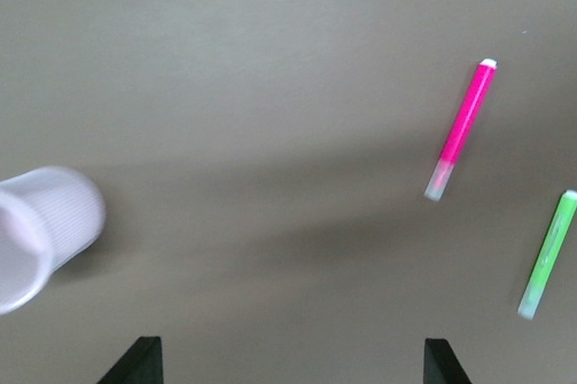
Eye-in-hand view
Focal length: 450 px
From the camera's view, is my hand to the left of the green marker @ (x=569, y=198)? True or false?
True
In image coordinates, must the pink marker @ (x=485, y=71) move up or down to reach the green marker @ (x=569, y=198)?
down
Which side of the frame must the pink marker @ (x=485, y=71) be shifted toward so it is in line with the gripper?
left
